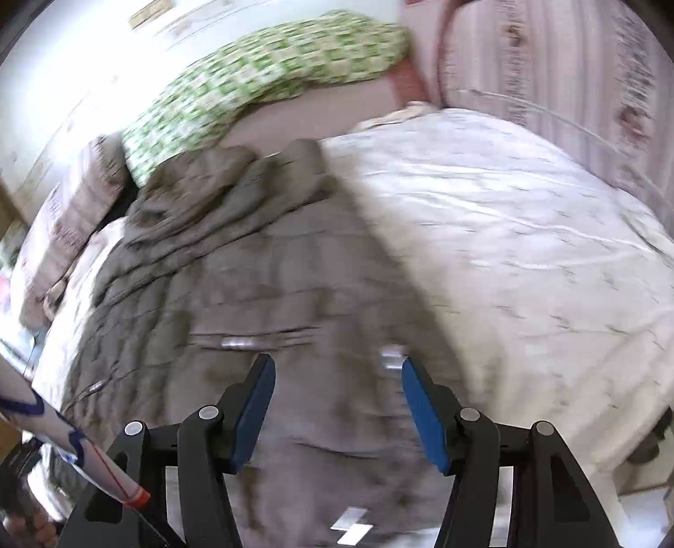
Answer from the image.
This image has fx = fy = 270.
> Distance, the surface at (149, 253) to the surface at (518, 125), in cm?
roughly 66.8 cm
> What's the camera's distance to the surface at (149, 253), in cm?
roughly 33.2 cm
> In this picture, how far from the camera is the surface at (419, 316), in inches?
roughly 6.6 in
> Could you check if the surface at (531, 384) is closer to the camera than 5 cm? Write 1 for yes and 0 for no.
0
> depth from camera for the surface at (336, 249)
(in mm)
roughly 238 mm
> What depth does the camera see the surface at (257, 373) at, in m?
roughly 0.095 m
